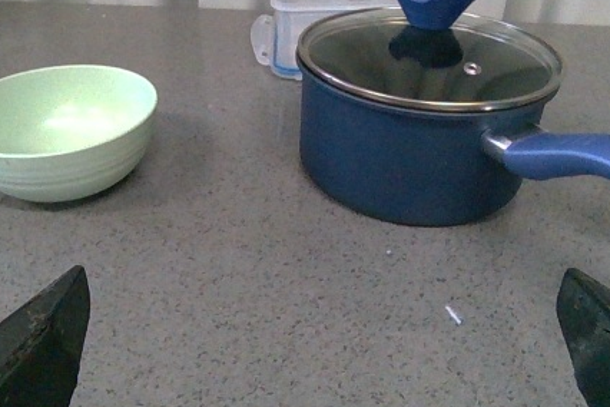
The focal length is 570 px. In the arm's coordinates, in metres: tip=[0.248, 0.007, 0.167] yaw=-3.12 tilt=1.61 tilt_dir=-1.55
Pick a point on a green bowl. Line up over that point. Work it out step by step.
Green bowl: at (53, 133)
Spot straight below the gripper: below the picture
Gap right in the picture ≈ -0.173 m
Gap up in the picture ≈ 0.313 m
Picture right, in the arm's axes = (cos(yaw), sin(yaw)) = (cos(-3.12), sin(-3.12)) = (-1.000, -0.022)
Picture up, in the arm's axes = (-sin(yaw), cos(yaw)) = (0.022, -1.000)
Move = gap right × picture right + gap up × picture up = -0.173 × (-1.000, -0.022) + 0.313 × (0.022, -1.000) = (0.180, -0.309) m
New position = tip + move = (0.248, 0.007) + (0.180, -0.309) = (0.428, -0.302) m
Distance to move = √(0.180² + (-0.309)²) = 0.358 m
Already lined up (within 0.02 m)? 0.358 ≥ 0.02, so no
